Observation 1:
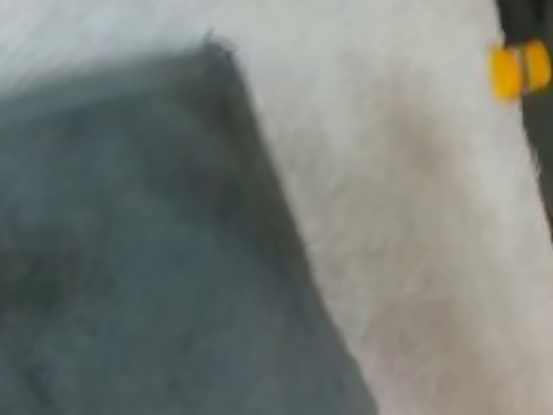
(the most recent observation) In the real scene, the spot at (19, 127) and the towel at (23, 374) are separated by 55 mm, point to point.
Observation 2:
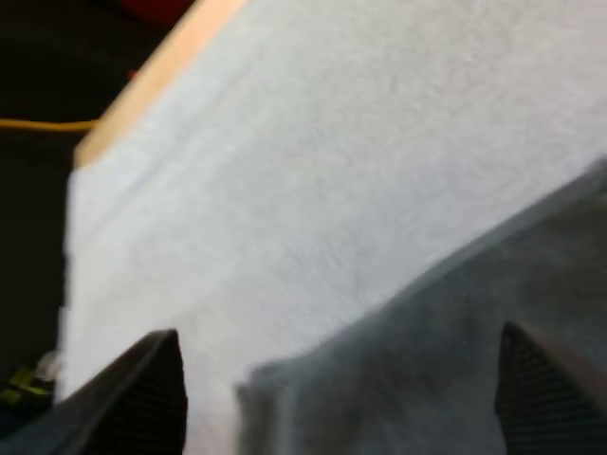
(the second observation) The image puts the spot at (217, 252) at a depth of 401 mm.
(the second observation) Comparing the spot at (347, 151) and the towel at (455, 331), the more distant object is the spot at (347, 151).
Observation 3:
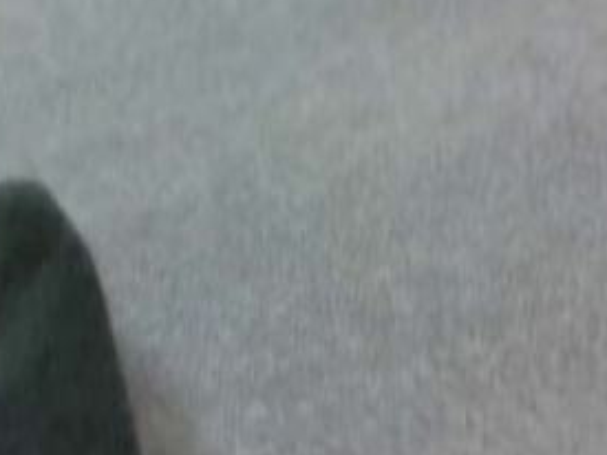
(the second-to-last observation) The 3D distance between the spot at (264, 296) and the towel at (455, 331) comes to 140 mm.
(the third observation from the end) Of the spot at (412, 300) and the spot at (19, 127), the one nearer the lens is the spot at (19, 127).
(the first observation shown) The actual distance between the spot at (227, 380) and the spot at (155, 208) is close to 50 mm.
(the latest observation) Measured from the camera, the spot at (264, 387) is 355 mm away.
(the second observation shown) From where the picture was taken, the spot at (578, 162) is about 212 mm away.
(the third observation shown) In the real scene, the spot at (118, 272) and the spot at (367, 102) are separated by 101 mm, point to point.
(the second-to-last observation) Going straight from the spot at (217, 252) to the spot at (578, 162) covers 252 mm.
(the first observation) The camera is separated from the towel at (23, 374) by 245 mm.
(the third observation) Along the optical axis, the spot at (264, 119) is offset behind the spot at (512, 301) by 59 mm.
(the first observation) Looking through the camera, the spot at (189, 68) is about 322 mm away.
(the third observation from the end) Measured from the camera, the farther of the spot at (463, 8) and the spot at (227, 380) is the spot at (463, 8).
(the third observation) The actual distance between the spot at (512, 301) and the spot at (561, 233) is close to 29 mm.
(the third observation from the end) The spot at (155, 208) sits 293 mm from the camera.
